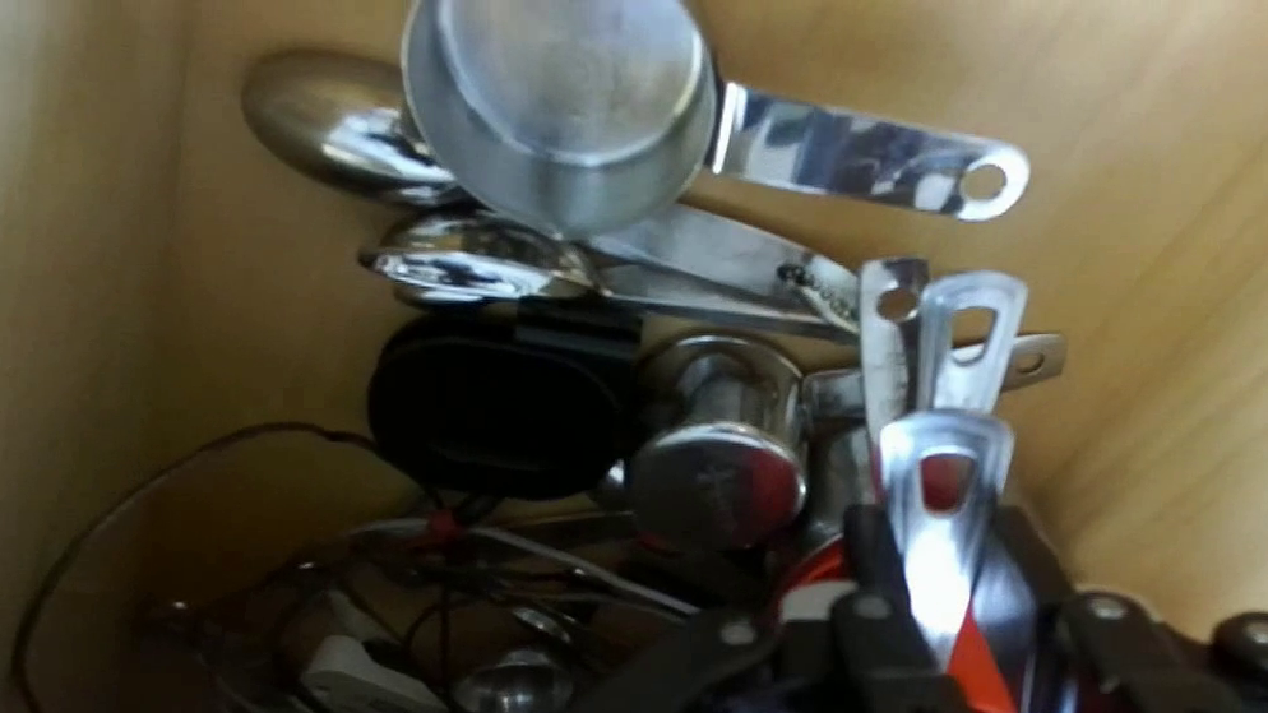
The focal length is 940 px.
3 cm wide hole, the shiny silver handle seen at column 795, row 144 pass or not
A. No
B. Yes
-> B
